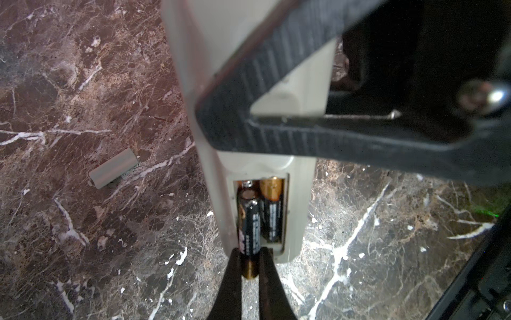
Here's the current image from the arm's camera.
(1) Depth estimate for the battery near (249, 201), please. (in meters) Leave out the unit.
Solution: 0.08
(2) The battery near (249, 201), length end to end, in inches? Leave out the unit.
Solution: 2
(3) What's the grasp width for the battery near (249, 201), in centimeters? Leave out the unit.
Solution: 1
